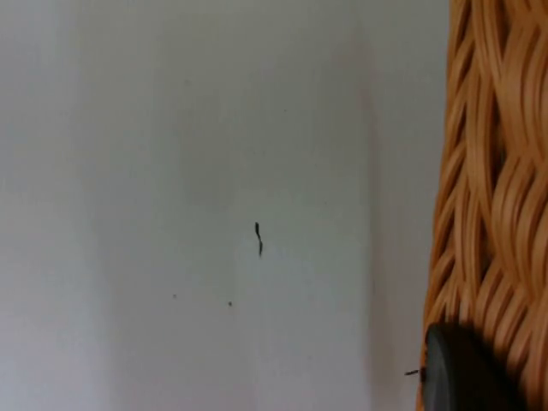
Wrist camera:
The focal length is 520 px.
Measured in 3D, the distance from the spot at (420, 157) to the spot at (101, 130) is 129mm.
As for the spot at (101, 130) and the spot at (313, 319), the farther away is the spot at (313, 319).
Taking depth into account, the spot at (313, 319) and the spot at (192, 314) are 51mm apart.
